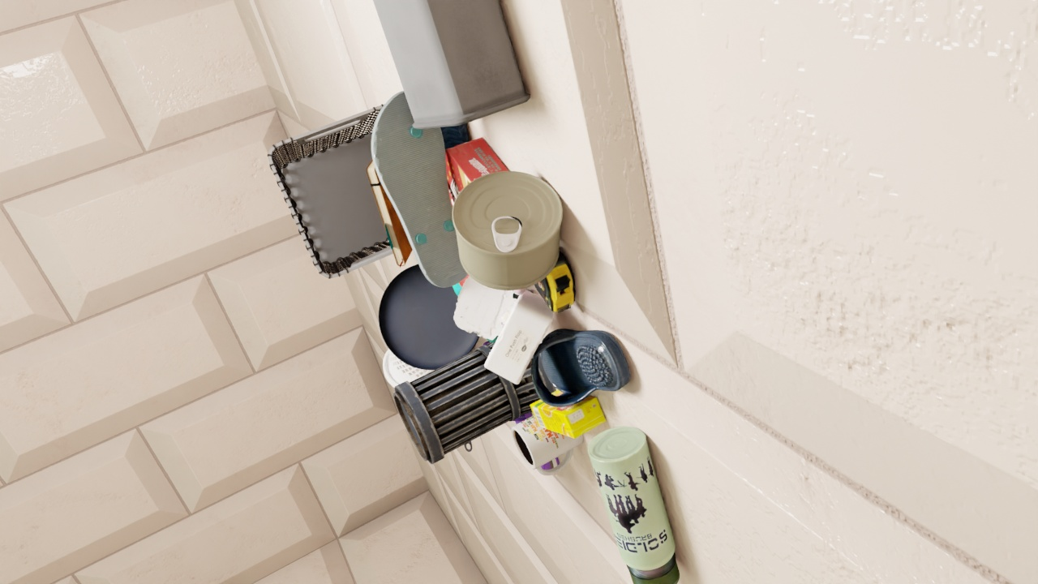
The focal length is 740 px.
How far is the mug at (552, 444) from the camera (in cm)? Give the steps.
Opposite edges: (512, 428), (570, 454)
Actual size parallel to the image plane ≈ 10.2 cm
Size in pixels = √((570 − 512)² + (454 − 428)²) = 64 px
Depth = focal length × actual size ÷ size in pixels = 740 × 10.2 ÷ 64 = 117.9 cm
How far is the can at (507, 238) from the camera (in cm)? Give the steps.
Opposite edges: (508, 170), (508, 290)
Actual size parallel to the image plane ≈ 14.3 cm
Size in pixels = 290 − 170 = 120 px
Depth = focal length × actual size ÷ size in pixels = 740 × 14.3 ÷ 120 = 88.2 cm
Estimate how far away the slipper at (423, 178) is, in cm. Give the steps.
Opposite edges: (402, 91), (433, 285)
Actual size parallel to the image plane ≈ 26.5 cm
Size in pixels = √((433 − 402)² + (285 − 91)²) = 196 px
Depth = focal length × actual size ÷ size in pixels = 740 × 26.5 ÷ 196 = 100.1 cm
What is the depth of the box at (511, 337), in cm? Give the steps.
Opposite edges: (457, 297), (540, 344)
Actual size parallel to the image plane ≈ 12.9 cm
Size in pixels = √((540 − 457)² + (344 − 297)²) = 95 px
Depth = focal length × actual size ÷ size in pixels = 740 × 12.9 ÷ 95 = 100.5 cm
